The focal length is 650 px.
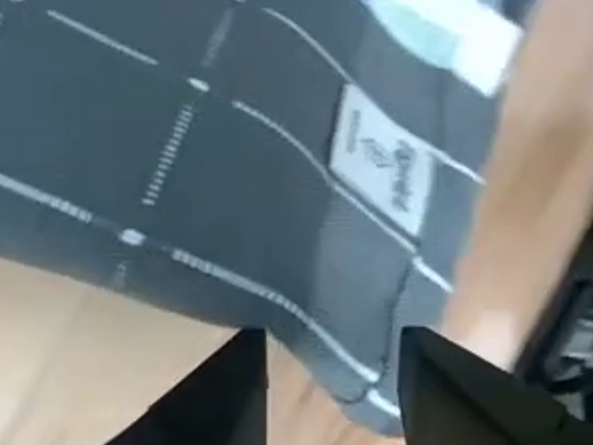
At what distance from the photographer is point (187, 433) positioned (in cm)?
6.6

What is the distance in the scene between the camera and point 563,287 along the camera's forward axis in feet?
0.817

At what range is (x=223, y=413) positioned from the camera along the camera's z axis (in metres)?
0.071

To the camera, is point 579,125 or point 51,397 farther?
point 579,125

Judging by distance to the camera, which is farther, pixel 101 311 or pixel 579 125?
pixel 579 125

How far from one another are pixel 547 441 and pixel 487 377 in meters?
0.018

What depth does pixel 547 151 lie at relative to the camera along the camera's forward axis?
24.1 centimetres

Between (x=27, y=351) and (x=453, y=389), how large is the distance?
0.136 metres

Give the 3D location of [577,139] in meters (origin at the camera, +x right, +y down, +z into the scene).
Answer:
(0.103, -0.030, 0.245)

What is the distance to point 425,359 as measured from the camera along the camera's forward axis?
9.0cm

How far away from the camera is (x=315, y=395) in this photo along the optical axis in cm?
21.4

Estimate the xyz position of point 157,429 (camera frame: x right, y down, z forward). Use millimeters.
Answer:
(-15, 22, 67)

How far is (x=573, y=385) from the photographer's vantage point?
24.4 cm

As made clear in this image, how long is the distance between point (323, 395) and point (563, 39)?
151 millimetres

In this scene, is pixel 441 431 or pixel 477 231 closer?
pixel 441 431

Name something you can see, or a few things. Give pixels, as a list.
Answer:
- white label [445, 13]

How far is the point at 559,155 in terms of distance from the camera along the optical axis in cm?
24.3

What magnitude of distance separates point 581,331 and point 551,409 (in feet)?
0.597
